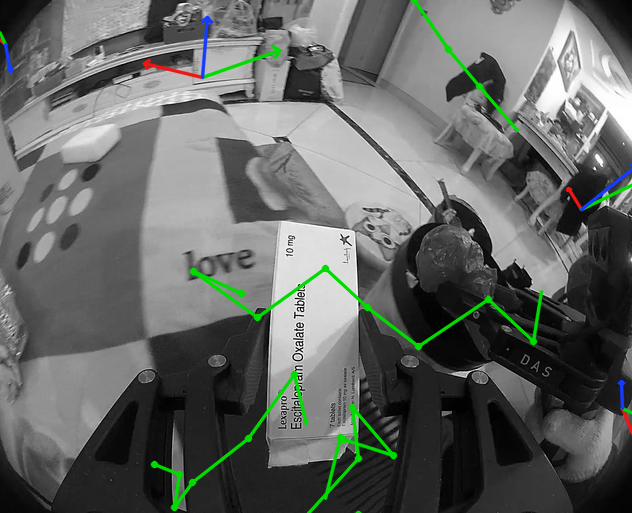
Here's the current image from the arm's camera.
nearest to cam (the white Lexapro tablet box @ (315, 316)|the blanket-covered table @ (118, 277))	the white Lexapro tablet box
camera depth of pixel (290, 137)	1.20 m
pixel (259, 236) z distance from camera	0.20 m
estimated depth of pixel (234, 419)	0.12 m
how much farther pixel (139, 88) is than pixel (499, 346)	0.85 m
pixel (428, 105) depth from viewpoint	2.13 m
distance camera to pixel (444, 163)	1.60 m
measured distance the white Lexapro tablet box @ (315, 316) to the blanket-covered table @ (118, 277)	0.16 m
